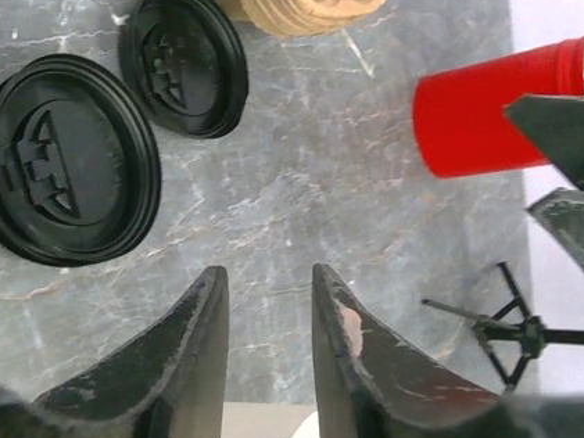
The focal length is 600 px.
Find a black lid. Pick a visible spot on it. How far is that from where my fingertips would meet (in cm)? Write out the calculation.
Where the fingertips would meet: pixel (267, 279), depth ≈ 14.9 cm
Black lid: pixel (182, 56), depth ≈ 36.0 cm
Forward = object depth − fingertip depth = 36.0 − 14.9 = 21.1 cm
Right of the fingertips ≈ -5.4 cm
Down from the fingertips ≈ -10.8 cm
Distance = √(forward² + right² + down²) = √(21.1² + (-5.4)² + (-10.8)²) = 24.3 cm
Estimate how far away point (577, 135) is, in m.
0.29
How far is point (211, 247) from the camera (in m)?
0.37
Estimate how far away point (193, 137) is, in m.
0.36
